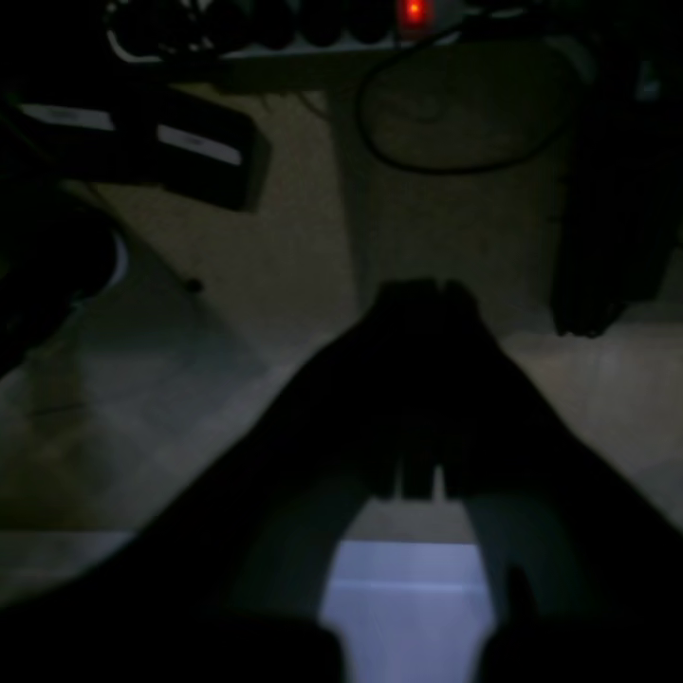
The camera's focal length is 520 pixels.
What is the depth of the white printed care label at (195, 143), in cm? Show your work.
Actual size ≈ 9.5 cm
Edge pixels: (158, 132), (242, 158)
Size in pixels = sqrt((242 - 158)^2 + (158 - 132)^2) = 88 px
Depth = focal length * actual size / size in pixels = 520 * 9.5 / 88 = 56.1 cm
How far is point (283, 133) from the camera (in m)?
0.61
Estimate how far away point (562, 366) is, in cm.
79.2
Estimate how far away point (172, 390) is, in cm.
90.4
